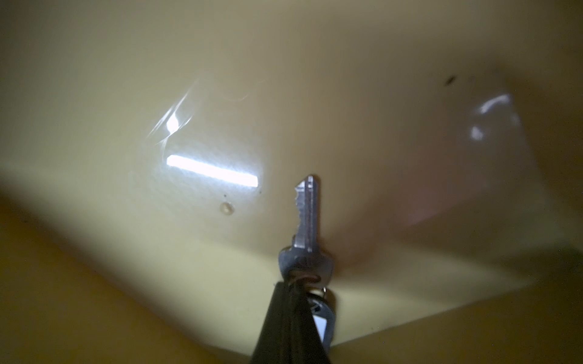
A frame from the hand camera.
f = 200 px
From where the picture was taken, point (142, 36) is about 63 millimetres away.
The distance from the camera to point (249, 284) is 106 millimetres.
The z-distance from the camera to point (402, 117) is 63 millimetres.
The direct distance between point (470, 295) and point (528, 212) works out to 40 millimetres.
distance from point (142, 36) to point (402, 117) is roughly 84 millimetres
